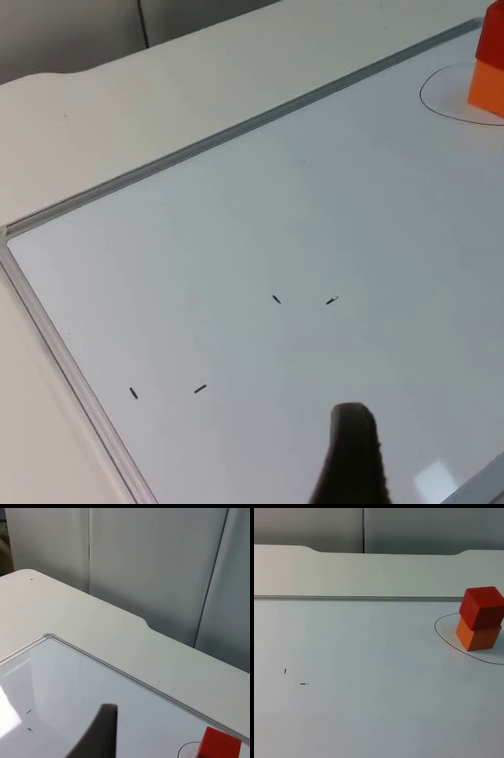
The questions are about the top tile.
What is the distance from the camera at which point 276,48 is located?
74.2cm

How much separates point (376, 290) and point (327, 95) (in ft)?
0.867

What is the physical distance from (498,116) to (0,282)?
1.550 feet

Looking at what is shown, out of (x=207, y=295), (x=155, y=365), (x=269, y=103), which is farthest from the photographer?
(x=269, y=103)

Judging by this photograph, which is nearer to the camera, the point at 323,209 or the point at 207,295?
the point at 207,295

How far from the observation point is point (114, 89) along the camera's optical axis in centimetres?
70.3

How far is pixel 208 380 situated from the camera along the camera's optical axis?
0.444 meters

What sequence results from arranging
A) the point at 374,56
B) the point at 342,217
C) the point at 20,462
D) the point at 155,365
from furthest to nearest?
the point at 374,56 → the point at 342,217 → the point at 155,365 → the point at 20,462

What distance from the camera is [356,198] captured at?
0.556 metres

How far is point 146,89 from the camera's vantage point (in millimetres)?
700

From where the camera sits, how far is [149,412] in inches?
17.00

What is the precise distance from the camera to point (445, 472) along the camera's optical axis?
38.9cm

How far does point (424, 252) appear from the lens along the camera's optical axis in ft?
1.670

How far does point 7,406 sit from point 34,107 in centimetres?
35.7

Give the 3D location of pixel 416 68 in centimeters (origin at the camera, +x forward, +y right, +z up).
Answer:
(68.7, 17.6, 19.6)

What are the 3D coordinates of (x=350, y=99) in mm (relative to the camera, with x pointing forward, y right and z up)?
(657, 101, 156)

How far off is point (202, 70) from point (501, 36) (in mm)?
313

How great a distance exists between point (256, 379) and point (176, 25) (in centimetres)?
54.8

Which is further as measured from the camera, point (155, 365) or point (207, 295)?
point (207, 295)

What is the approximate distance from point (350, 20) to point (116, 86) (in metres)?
0.288

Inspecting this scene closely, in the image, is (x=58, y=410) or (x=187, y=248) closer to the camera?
(x=58, y=410)

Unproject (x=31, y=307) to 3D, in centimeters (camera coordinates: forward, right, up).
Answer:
(50.2, -16.7, -4.2)

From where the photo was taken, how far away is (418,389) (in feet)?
1.403
